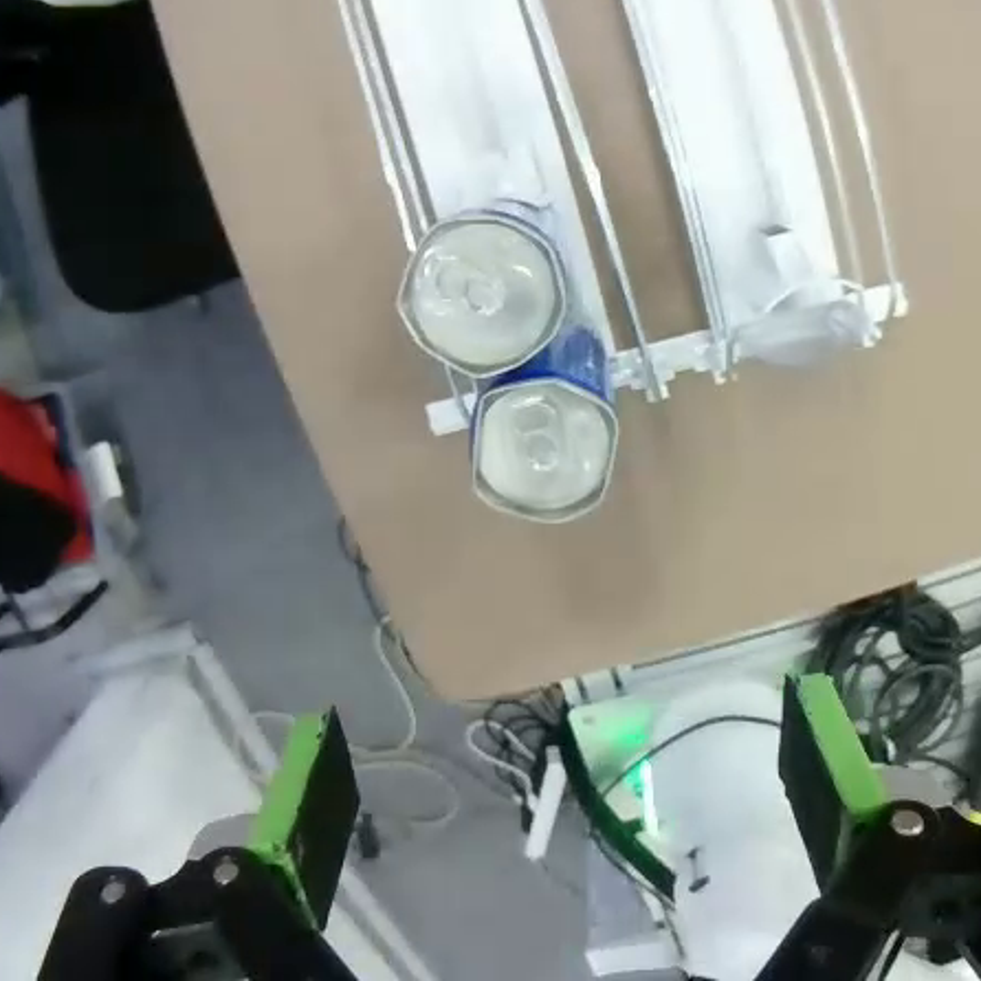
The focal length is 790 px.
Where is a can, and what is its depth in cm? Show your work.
Location: (482, 278)
Edge pixels: (405, 321), (561, 262)
Size in pixels = √((561 − 405)² + (321 − 262)²) = 167 px
True size ≈ 5.2 cm
Distance = focal length × true size ÷ size in pixels = 790 × 5.2 ÷ 167 = 24.6 cm
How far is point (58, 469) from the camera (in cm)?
122.3
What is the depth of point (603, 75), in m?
0.33
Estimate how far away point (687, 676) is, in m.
0.62
